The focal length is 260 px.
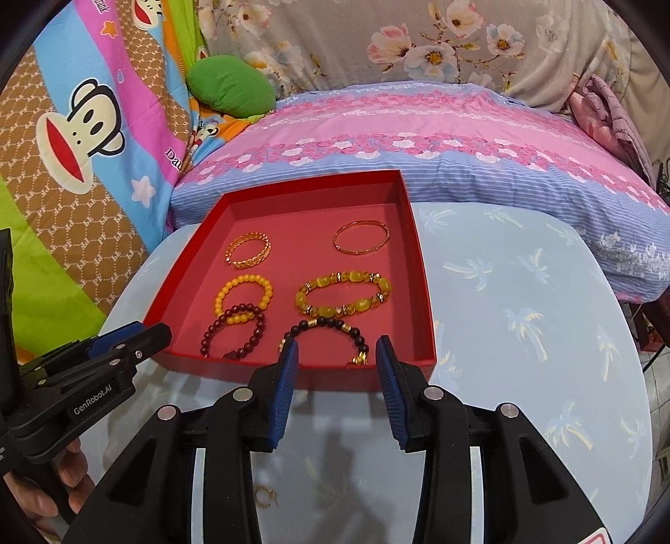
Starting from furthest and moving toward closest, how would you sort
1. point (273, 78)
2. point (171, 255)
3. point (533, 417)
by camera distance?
point (273, 78) → point (171, 255) → point (533, 417)

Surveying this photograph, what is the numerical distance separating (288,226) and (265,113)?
68.3cm

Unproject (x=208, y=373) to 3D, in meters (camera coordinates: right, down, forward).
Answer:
(-0.102, 0.074, 0.180)

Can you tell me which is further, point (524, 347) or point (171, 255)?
point (171, 255)

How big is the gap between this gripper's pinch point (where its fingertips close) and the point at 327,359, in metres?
0.068

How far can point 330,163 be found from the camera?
1.162 feet

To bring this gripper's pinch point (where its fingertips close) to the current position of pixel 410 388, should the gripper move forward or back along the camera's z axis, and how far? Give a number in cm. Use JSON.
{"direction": "back", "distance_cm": 4.8}

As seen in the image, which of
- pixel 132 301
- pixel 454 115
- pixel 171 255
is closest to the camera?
pixel 132 301

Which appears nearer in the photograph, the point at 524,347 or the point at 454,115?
the point at 524,347

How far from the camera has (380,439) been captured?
0.146m

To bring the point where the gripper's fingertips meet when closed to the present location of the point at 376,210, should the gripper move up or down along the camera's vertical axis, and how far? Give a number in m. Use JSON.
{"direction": "up", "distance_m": 0.125}

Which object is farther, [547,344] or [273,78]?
[273,78]

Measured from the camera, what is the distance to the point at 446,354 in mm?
177

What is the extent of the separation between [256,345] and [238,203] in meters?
0.218

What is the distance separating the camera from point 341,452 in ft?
0.473

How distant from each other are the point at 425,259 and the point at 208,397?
0.773ft

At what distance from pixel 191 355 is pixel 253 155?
1.376 feet

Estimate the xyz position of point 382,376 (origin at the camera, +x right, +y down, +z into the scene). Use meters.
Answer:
(0.019, 0.039, 0.101)

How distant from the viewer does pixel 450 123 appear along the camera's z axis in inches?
17.79

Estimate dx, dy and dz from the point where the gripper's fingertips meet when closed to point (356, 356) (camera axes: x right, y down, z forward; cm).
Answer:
(1.4, 2.0, 6.1)

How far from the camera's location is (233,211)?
1.128 feet

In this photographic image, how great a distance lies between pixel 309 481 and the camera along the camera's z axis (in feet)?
0.435

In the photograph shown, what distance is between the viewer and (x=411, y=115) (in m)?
0.514

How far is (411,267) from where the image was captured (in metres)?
0.225

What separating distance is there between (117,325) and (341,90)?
104.5 cm

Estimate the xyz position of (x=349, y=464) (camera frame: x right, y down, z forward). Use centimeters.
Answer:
(0.9, 11.8, 13.8)

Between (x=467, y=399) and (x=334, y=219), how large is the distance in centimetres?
24.6
